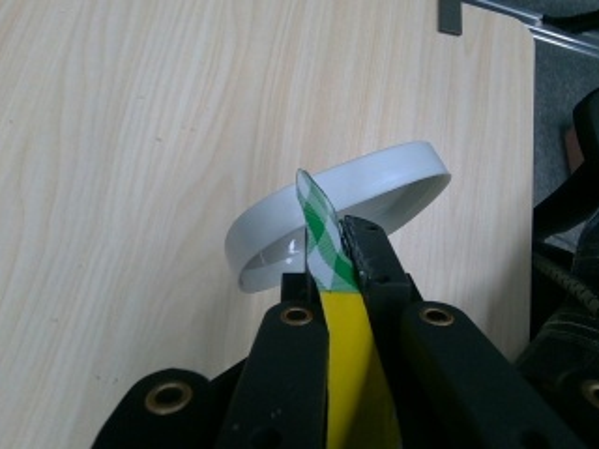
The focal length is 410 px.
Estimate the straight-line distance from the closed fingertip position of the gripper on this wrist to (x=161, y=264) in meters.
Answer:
0.19

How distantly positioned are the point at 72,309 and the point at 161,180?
3.93 inches

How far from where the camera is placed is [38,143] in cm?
27.6

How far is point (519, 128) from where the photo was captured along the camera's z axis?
0.34 meters

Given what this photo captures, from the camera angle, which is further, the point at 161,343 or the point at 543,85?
the point at 543,85

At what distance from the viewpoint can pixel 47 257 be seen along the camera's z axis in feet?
0.85

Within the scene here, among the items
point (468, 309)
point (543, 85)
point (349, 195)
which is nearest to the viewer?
point (349, 195)

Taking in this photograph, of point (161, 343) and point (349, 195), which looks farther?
point (161, 343)

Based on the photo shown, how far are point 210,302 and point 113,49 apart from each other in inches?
7.90

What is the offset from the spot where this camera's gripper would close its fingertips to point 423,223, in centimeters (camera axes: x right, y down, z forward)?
(8.2, -0.8, 19.0)

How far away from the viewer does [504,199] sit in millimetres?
319

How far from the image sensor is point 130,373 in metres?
0.25

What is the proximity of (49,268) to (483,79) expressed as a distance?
0.36m

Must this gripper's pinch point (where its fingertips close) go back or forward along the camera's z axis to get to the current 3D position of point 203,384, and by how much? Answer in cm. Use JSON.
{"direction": "back", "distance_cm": 5.4}

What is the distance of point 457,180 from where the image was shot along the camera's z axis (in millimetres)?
317

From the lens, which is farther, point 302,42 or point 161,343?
point 302,42

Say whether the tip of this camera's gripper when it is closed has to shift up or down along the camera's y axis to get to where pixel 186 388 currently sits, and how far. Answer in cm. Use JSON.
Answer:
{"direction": "down", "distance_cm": 1.6}

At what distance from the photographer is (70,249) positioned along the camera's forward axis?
0.861ft

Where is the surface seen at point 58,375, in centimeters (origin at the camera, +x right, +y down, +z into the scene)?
(-14.4, 9.0, 24.4)

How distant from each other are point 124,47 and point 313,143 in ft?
0.52

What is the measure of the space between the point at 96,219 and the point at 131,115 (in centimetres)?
8.0

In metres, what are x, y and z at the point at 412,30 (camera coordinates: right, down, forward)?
(0.097, -0.167, 0.347)

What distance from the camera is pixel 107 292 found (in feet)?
0.85

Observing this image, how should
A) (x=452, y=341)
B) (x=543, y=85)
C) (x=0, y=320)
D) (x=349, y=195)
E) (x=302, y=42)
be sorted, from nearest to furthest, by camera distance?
(x=452, y=341), (x=349, y=195), (x=0, y=320), (x=302, y=42), (x=543, y=85)

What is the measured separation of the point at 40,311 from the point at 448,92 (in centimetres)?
33.9

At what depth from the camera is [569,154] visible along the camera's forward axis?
44.00 inches

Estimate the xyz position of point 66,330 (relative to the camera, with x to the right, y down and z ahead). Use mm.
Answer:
(-143, 65, 250)
